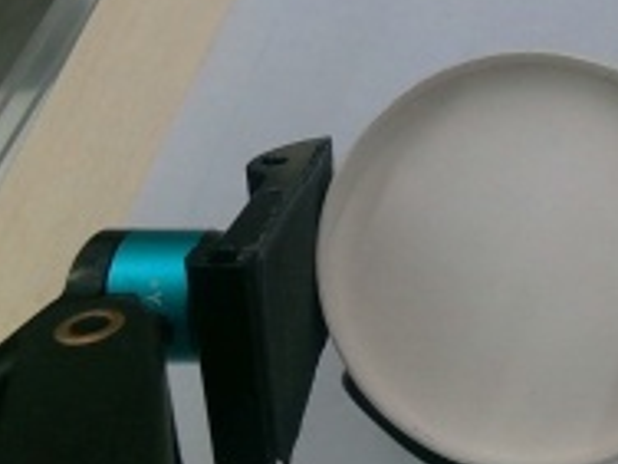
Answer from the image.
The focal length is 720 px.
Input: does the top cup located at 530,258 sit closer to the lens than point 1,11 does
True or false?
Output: True
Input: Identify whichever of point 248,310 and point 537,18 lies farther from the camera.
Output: Point 537,18
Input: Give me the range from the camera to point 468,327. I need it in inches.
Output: 3.7 in
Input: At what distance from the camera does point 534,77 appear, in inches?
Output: 3.6 in
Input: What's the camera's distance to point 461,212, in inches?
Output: 3.7 in
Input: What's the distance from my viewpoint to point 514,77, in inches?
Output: 3.6 in
